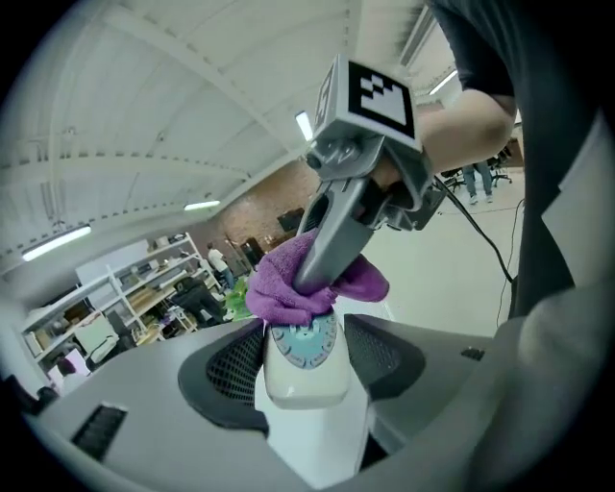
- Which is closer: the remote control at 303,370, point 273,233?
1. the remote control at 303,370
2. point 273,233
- 1. the remote control at 303,370
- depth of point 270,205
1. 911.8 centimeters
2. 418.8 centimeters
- 2. 418.8 centimeters
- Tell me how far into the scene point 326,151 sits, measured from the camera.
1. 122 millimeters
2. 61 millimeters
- 1. 122 millimeters
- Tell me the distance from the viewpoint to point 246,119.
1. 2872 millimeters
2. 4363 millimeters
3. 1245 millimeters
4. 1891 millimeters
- 4. 1891 millimeters
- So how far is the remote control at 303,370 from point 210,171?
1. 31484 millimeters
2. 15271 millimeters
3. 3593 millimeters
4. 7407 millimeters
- 3. 3593 millimeters
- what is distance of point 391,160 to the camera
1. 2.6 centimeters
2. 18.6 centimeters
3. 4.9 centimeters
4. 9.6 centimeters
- 4. 9.6 centimeters
